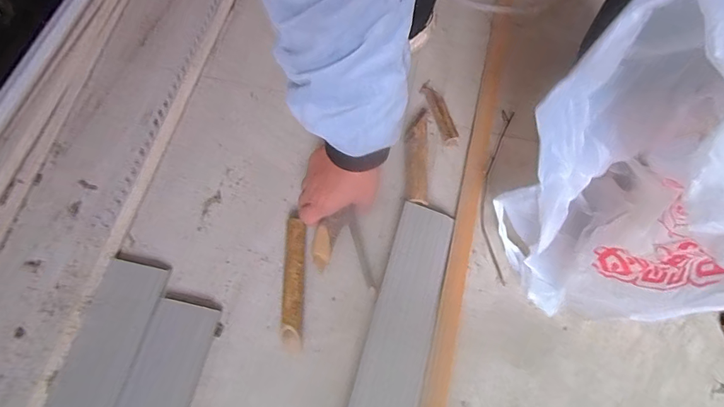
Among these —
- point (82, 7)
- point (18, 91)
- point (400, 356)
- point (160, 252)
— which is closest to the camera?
point (400, 356)

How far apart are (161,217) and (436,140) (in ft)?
1.287

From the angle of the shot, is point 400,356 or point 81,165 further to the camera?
point 81,165

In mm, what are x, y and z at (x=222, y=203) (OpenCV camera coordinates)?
(-188, 0, 565)

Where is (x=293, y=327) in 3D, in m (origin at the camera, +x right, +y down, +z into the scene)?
(-0.078, 0.141, 0.477)

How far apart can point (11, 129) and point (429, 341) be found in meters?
0.646

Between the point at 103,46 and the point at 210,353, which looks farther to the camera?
the point at 103,46

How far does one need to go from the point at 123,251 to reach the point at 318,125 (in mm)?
325

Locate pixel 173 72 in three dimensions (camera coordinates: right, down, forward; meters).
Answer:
(-0.287, -0.199, 0.636)

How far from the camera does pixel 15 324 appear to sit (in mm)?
494

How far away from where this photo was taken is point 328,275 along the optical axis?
522 millimetres

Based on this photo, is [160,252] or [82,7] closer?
[160,252]

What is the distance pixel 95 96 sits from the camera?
62.5 centimetres

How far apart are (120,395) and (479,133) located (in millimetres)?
558

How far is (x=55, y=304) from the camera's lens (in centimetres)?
50.5

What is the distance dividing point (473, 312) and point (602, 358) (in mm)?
161

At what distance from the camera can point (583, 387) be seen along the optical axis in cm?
48.9

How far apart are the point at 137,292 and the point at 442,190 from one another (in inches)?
15.99

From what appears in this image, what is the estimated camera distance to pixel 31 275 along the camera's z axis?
51.7cm

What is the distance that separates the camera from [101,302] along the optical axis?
498 millimetres

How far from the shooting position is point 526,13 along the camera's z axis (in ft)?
2.343

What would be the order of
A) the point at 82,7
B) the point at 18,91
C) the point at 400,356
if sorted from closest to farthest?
the point at 400,356, the point at 18,91, the point at 82,7

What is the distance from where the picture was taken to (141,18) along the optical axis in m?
0.690
